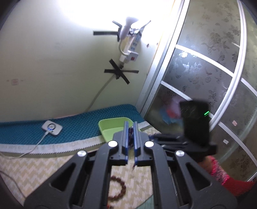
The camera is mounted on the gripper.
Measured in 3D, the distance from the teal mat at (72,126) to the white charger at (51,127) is 4 inches.
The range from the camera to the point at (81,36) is 10 inches.
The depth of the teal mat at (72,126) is 15 inches.
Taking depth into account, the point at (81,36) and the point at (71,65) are 4 inches apart.
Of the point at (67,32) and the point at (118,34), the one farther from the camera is the point at (118,34).
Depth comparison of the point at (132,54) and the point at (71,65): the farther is the point at (132,54).
